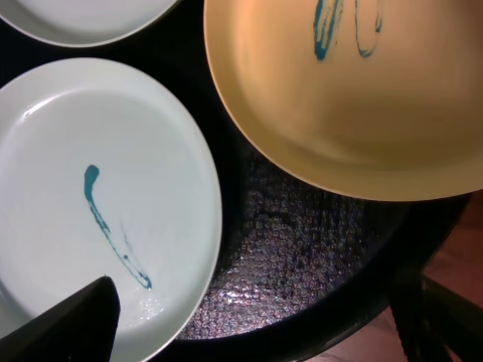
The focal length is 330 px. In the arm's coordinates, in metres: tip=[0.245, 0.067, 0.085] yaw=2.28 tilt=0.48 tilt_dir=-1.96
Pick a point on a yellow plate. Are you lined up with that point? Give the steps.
Yellow plate: at (396, 97)
Spot straight below the gripper: (283, 240)
Offset right in the image ≈ 0.055 m
Offset up in the image ≈ 0.074 m
Image right, in the arm's axes = (cos(yaw), sin(yaw)) = (cos(2.28), sin(2.28)) = (-0.651, 0.759)
Image up, in the arm's axes = (-sin(yaw), cos(yaw)) = (-0.759, -0.651)
Move = offset right × image right + offset up × image up = 0.055 × (-0.651, 0.759) + 0.074 × (-0.759, -0.651) = (-0.092, -0.006) m
Target = tip + move = (0.245, 0.067) + (-0.092, -0.006) = (0.153, 0.061) m
Length of the move = √((-0.092)² + (-0.006)²) = 0.092 m
Lined up (within 0.02 m)? 0.092 ≥ 0.02, so no
